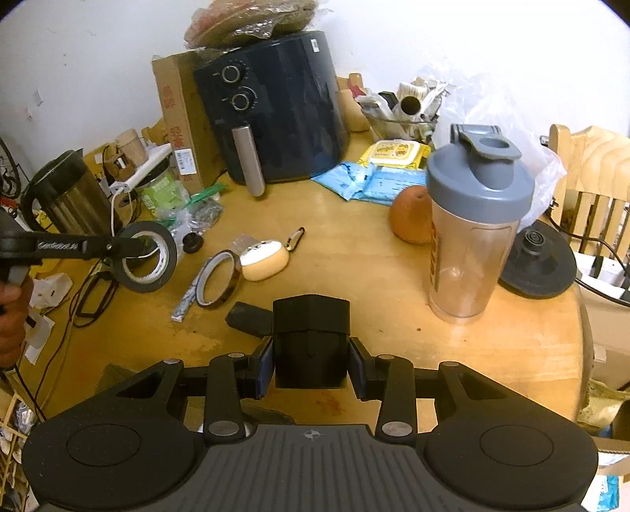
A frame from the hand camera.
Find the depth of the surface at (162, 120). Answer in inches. About 34.5 inches
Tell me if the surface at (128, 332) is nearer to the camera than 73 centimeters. Yes
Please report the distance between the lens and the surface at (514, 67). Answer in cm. About 49.9 centimeters
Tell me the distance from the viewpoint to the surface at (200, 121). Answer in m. About 0.529 meters
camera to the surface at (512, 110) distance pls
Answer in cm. About 33.4 centimeters
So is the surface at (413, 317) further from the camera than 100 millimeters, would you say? Yes
